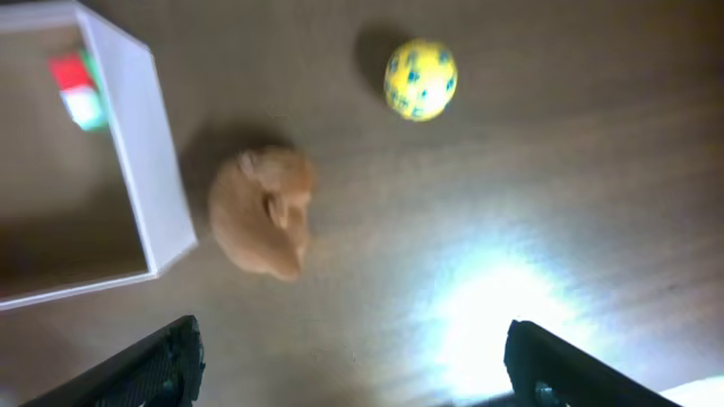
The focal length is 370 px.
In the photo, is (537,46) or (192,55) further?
(537,46)

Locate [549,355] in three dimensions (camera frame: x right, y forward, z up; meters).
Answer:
(0.040, 0.076, -0.032)

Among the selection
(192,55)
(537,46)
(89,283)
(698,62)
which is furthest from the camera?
(698,62)

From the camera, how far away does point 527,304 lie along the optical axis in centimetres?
42.4

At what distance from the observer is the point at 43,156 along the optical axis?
33.0cm

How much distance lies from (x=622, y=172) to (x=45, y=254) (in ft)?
2.00

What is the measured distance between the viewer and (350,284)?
390 mm

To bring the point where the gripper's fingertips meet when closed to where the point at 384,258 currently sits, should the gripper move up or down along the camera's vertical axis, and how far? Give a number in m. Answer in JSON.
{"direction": "down", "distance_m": 0.025}

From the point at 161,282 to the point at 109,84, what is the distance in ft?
0.65

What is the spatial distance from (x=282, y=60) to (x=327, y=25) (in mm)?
55

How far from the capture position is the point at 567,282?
428mm

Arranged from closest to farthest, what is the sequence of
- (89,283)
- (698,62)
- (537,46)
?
(89,283) → (537,46) → (698,62)

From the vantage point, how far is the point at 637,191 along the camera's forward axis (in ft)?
1.39

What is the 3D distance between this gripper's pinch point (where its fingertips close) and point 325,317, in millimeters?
311

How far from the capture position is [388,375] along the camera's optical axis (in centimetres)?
41.2

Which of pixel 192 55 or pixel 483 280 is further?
pixel 483 280

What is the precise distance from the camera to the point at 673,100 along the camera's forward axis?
0.41m

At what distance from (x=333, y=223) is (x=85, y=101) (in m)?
0.23

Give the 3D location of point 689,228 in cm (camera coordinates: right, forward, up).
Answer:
(40.2, 44.2, -3.3)

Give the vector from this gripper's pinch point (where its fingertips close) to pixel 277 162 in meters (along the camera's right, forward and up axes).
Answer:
(-0.067, 0.209, 0.068)

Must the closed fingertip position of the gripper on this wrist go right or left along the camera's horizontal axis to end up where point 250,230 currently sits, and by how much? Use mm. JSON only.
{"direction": "left", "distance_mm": 86}

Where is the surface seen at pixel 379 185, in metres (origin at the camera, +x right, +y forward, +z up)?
(0.021, 0.379, 0.017)

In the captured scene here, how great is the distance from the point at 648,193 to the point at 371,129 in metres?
0.34

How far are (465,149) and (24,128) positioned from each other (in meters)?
0.42

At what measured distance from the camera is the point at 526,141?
39.5 centimetres

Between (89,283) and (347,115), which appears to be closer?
(89,283)

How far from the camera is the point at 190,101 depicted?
0.34 metres
